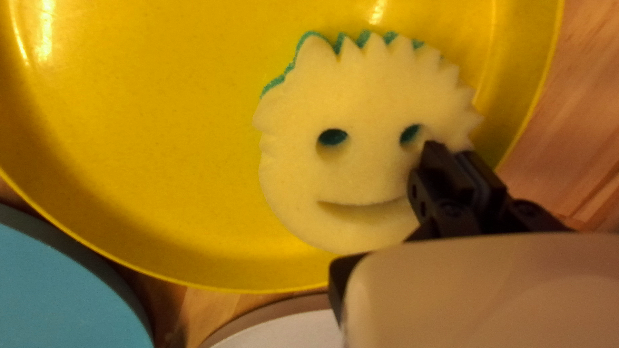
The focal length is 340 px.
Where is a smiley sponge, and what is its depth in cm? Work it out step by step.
Location: (368, 96)
Edge pixels: (290, 231), (419, 41)
Apparent size = √((419 − 290)² + (231 − 41)²) = 230 px
Actual size ≈ 9.9 cm
Depth = focal length × actual size / apparent size = 340 × 9.9 / 230 = 14.6 cm
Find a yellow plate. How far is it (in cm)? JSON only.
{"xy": [134, 76], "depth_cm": 15.6}
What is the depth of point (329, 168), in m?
0.15
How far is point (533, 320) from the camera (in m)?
0.06
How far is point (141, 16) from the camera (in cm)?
14.4
